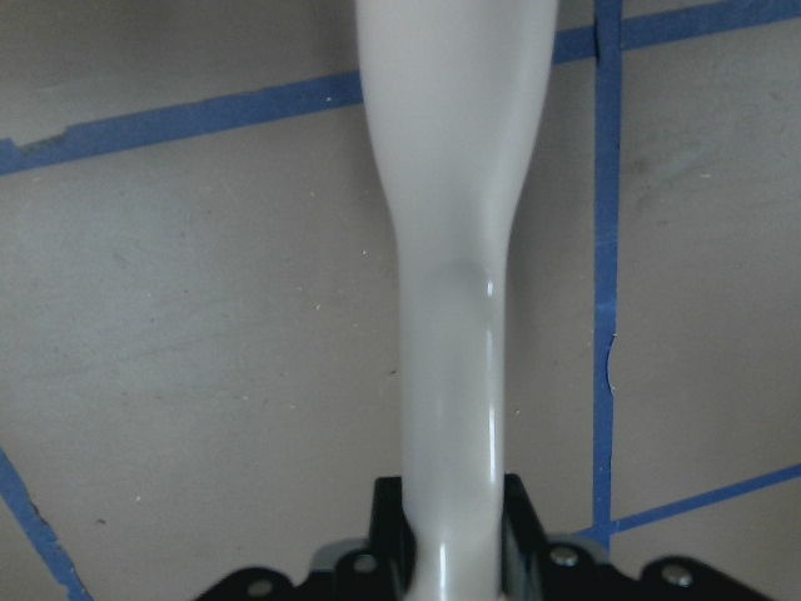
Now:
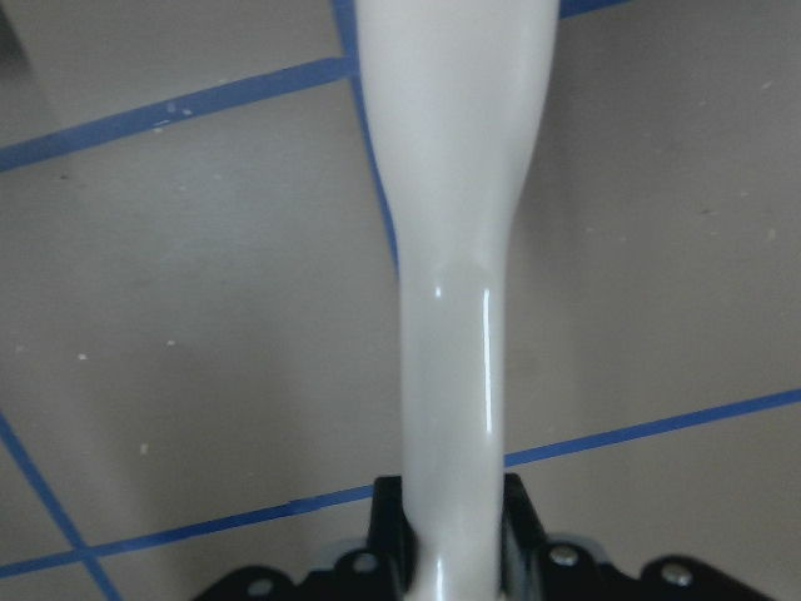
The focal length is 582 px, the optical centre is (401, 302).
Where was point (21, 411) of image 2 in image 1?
out of view
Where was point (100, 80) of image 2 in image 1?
out of view
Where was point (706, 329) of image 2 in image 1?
hidden
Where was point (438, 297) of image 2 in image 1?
moved
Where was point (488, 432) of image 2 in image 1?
moved
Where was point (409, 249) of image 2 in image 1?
moved
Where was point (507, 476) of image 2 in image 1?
on the gripper
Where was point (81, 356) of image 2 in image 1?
out of view
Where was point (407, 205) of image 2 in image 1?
moved
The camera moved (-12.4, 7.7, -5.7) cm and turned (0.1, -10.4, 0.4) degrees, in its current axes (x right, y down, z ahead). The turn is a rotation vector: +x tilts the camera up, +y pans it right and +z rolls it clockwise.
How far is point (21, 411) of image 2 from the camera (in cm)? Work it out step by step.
In image 1: out of view, so can't triangulate
Depth ≈ 32.2 cm
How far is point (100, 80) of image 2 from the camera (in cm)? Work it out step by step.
In image 1: out of view, so can't triangulate
Depth ≈ 25.1 cm
